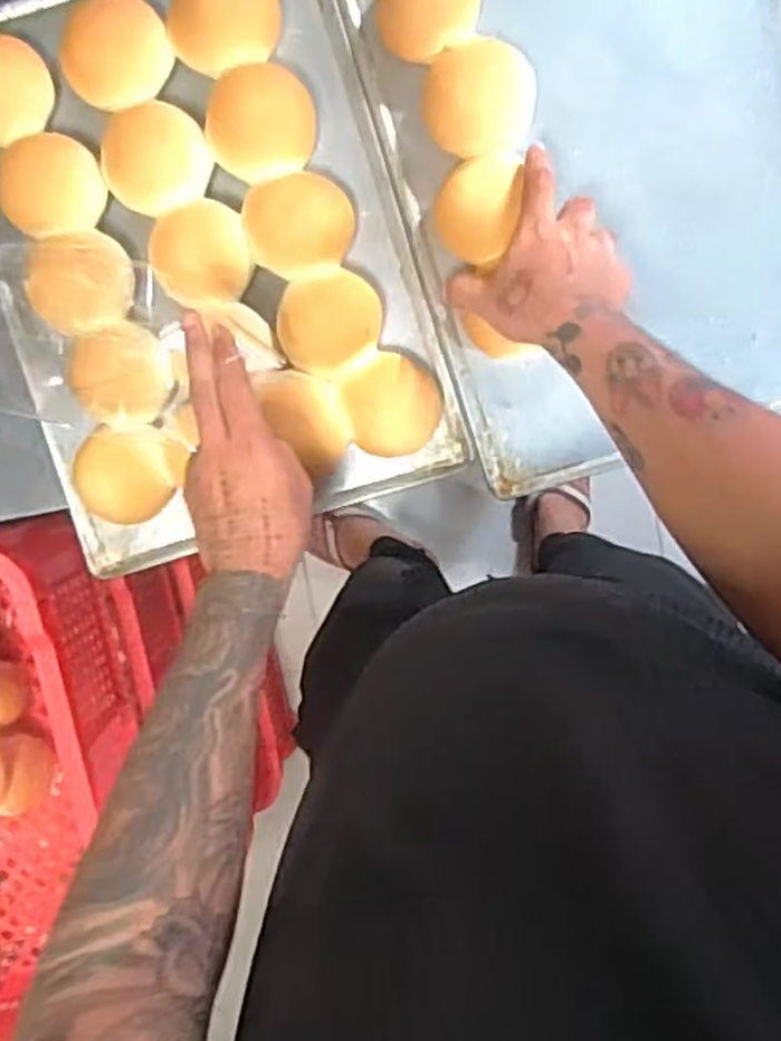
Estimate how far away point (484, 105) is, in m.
0.622
